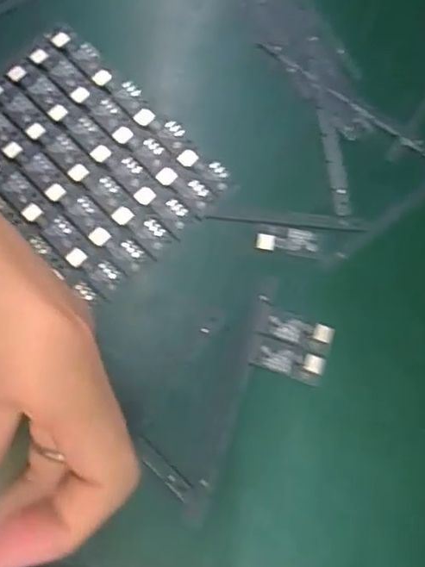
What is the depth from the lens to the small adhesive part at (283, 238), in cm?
24.6
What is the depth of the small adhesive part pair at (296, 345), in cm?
23.5
